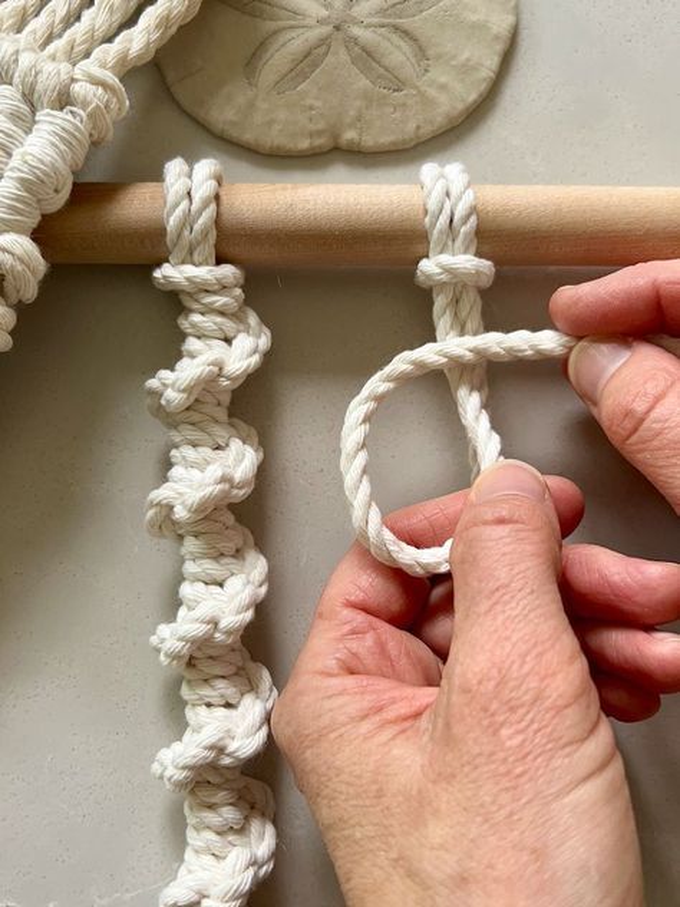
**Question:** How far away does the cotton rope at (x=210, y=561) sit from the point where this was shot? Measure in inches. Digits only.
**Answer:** 12.8

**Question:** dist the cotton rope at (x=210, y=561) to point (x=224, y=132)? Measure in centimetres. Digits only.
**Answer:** 10.8

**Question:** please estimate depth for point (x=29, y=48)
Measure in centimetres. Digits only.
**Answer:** 32.0

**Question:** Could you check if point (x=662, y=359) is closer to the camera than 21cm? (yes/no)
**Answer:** No.

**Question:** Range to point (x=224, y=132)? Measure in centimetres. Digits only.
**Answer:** 34.7

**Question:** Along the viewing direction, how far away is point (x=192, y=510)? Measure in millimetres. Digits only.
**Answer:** 318

